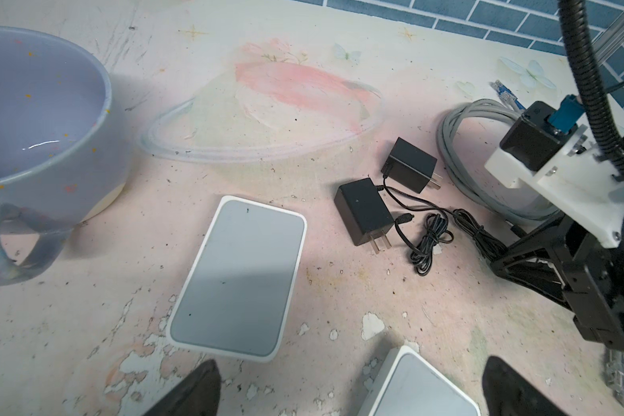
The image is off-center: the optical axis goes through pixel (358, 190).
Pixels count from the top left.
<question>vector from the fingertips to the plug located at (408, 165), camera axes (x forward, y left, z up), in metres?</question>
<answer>0.182, -0.062, 0.098</answer>
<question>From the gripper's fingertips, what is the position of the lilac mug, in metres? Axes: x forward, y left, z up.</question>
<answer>0.116, 0.232, 0.103</answer>
